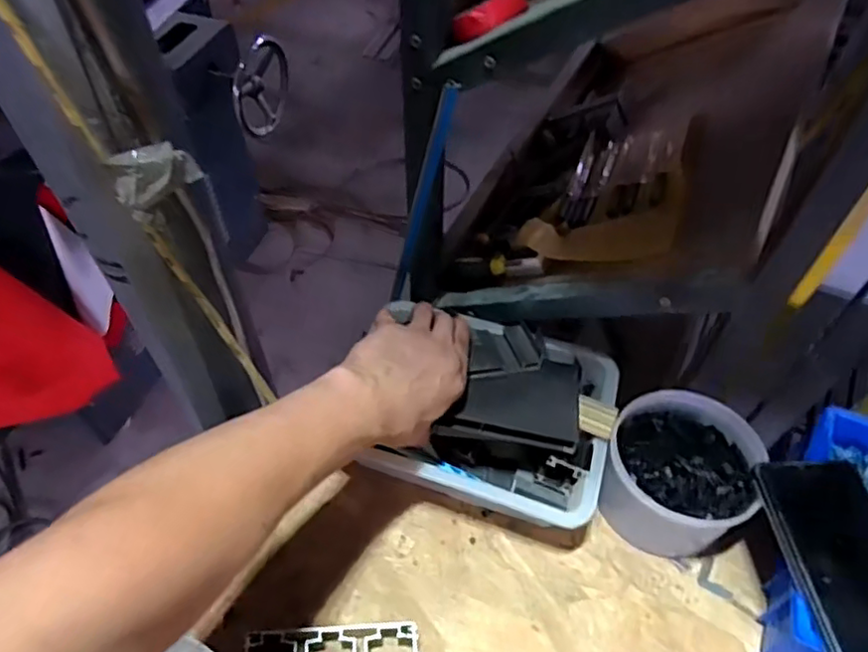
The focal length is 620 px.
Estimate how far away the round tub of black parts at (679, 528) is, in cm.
52.5
